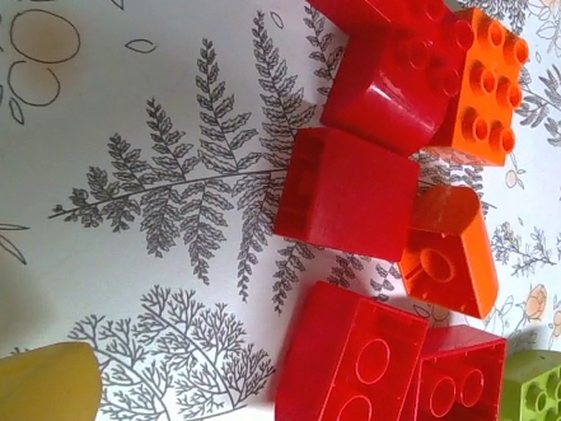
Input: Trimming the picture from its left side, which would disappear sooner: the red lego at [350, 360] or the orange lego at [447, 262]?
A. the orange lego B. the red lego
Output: B.
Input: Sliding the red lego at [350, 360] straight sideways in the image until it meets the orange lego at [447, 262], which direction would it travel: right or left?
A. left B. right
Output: B.
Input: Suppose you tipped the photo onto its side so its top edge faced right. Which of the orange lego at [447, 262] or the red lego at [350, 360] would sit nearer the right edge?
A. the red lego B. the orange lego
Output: B.
